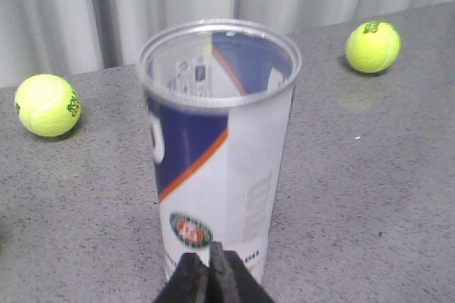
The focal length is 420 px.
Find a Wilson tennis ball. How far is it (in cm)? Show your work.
Pixel: (373, 46)
Edge pixels: (373, 21), (373, 72)
Size in pixels = 72 − 21 = 51 px
Real size ≈ 6.5 cm
Distance from the camera = focal length × real size ÷ size in pixels = 420 × 6.5 ÷ 51 = 53.5 cm
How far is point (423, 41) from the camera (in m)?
0.65
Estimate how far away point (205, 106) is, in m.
0.18
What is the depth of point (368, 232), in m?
0.38
